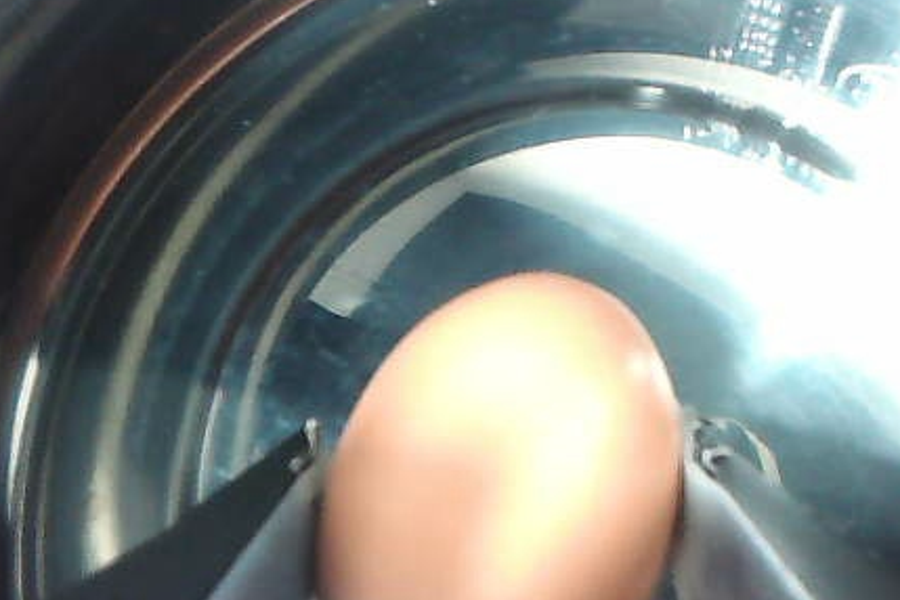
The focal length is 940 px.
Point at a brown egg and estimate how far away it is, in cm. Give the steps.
Position in the image: (498, 519)
Edge pixels: (324, 506), (676, 506)
Span in pixels = 676 − 324 = 352 px
Physical span ≈ 4.2 cm
Distance = focal length × physical span / span in pixels = 940 × 4.2 / 352 = 11.2 cm
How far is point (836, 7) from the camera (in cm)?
13.3
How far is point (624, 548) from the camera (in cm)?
10.7
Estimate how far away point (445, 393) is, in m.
0.109
